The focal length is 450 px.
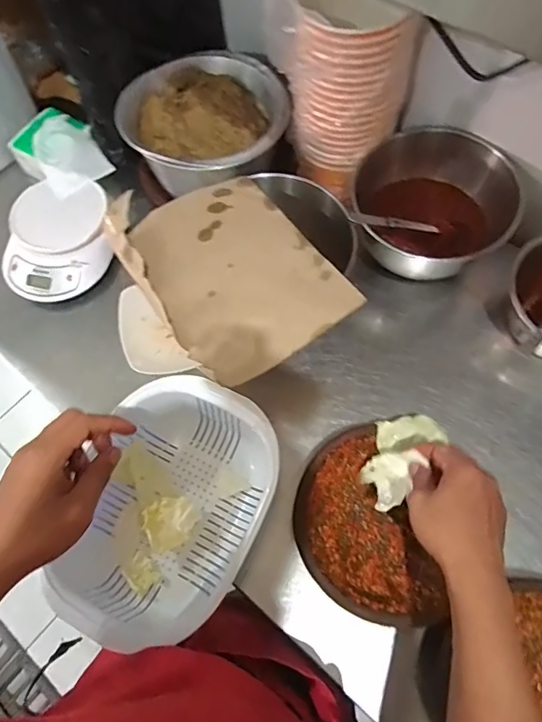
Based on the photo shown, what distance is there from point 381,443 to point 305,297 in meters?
0.190

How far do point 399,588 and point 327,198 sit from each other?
0.440 meters

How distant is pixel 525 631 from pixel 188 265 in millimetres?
534

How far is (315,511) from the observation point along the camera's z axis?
50.6 centimetres

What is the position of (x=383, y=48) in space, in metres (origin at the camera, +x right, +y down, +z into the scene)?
(0.117, -0.325, 0.478)

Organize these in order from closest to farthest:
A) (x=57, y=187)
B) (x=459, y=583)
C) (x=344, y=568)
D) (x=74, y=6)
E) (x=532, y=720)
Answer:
1. (x=532, y=720)
2. (x=459, y=583)
3. (x=344, y=568)
4. (x=74, y=6)
5. (x=57, y=187)

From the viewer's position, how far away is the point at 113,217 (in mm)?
551

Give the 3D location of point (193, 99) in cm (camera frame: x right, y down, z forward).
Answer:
(-11.2, -37.7, 65.8)

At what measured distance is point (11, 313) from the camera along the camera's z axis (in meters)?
0.647

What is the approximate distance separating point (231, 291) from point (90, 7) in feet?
1.365

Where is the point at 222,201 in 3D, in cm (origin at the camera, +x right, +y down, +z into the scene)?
(-6.0, -19.8, 56.8)

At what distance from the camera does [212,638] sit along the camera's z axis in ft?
1.426

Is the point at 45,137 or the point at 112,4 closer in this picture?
the point at 112,4

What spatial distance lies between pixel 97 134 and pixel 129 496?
20.92 inches

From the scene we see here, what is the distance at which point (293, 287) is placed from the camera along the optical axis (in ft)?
1.709

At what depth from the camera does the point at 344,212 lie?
1.780 ft

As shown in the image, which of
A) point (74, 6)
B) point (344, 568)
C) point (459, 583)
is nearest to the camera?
point (459, 583)

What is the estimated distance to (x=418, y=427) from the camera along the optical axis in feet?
1.729

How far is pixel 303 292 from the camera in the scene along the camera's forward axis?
51.7 centimetres

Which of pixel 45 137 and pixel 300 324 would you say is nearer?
pixel 300 324

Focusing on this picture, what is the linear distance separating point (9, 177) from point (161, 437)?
1.822 ft

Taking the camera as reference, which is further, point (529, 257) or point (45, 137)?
point (45, 137)

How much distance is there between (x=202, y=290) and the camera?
0.524 metres
